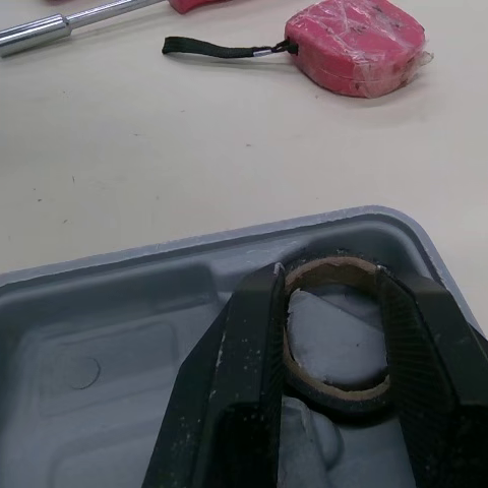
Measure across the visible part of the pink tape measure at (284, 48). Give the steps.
Physical size: about 12.0 cm
Edges: (163, 48), (423, 48)
Apparent size = 423 - 163 = 260 px
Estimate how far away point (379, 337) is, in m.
0.10
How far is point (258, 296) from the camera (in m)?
0.08
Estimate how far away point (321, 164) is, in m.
0.15
